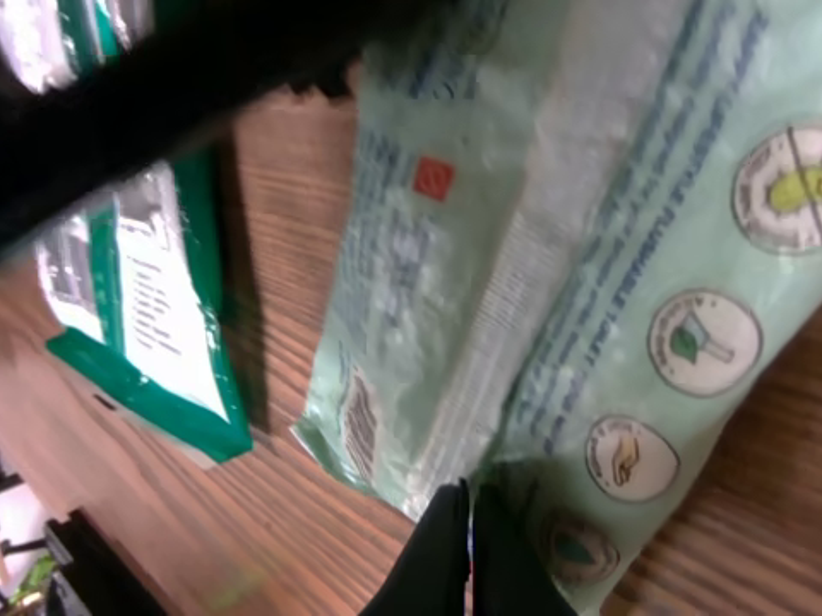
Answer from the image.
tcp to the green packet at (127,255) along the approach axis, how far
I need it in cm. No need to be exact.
11 centimeters
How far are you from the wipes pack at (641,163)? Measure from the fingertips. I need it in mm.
63 millimeters
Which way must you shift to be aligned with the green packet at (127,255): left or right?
left
